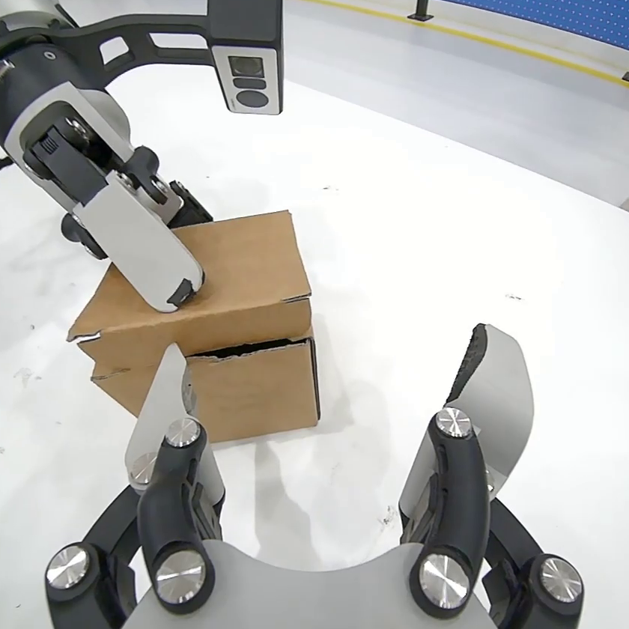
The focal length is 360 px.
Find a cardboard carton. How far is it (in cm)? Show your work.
Pixel: (243, 334)
Edges: (87, 354), (311, 315)
Apparent span = √((311 − 87)² + (354 − 315)²) = 227 px
Actual span ≈ 7.6 cm
Distance from the camera = focal length × actual span / apparent span = 360 × 7.6 / 227 = 12.1 cm
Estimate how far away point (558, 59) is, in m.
1.89
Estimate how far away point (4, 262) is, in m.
0.28
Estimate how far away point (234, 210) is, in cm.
30.4
